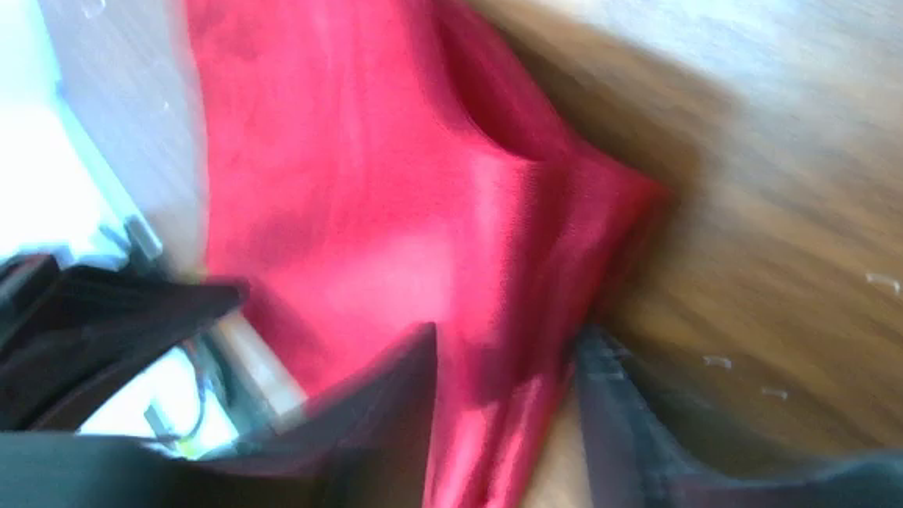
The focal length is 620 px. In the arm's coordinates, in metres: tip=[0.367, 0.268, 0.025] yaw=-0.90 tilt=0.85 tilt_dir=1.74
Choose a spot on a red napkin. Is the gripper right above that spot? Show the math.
Red napkin: at (400, 185)
Spot straight below the gripper: (506, 332)
Offset right in the picture ≈ -0.054 m
Offset up in the picture ≈ 0.021 m
Picture right, in the arm's axes = (cos(yaw), sin(yaw)) = (cos(-0.90), sin(-0.90)) = (0.622, -0.783)
Picture up, in the arm's axes = (-sin(yaw), cos(yaw)) = (0.783, 0.622)
Move = offset right · picture right + offset up · picture up = -0.054 · (0.622, -0.783) + 0.021 · (0.783, 0.622) = (-0.017, 0.055) m
Target = tip + move = (0.367, 0.268) + (-0.017, 0.055) = (0.350, 0.323) m
Length of the move = √((-0.017)² + 0.055²) = 0.058 m
Lined up (within 0.02 m)? 0.058 ≥ 0.02, so no
